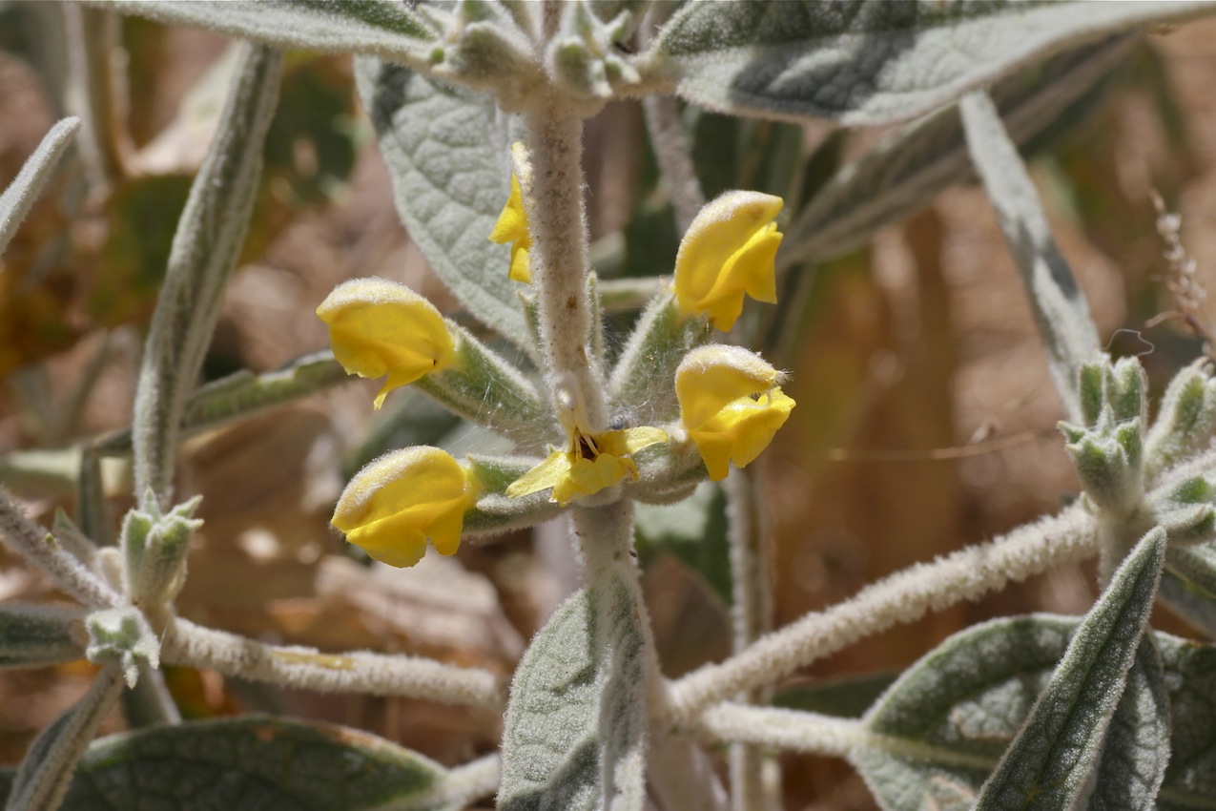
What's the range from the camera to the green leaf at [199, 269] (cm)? around 29.1 cm
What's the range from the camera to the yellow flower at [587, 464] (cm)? around 22.9 cm
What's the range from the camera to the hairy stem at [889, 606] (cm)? around 26.2 cm
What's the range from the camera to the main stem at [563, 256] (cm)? around 23.1 cm
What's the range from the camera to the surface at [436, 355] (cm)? around 24.1 cm
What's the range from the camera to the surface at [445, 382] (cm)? around 24.4 cm
